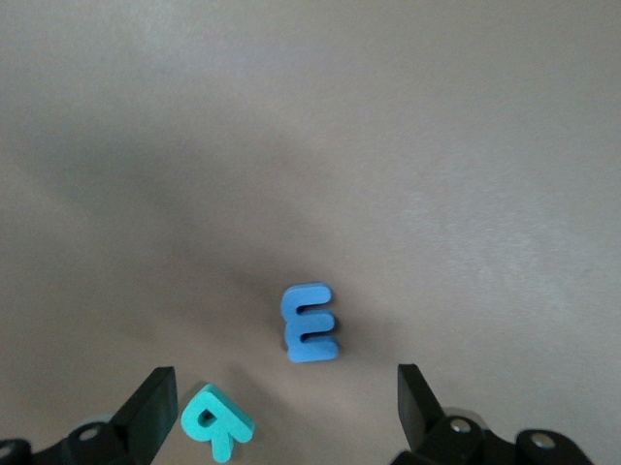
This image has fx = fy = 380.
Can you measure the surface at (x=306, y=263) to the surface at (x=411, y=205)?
Looks like 5.7 centimeters.
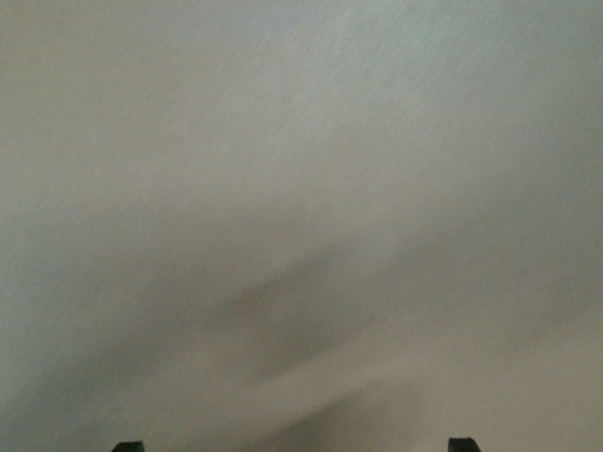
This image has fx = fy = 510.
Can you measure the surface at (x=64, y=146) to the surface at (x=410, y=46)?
Looks like 13.1 centimeters.
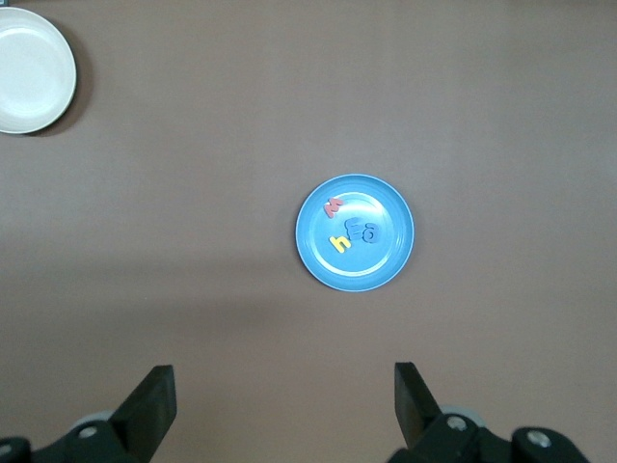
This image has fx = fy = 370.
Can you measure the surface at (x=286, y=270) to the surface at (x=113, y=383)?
Looks like 37.0 centimeters.
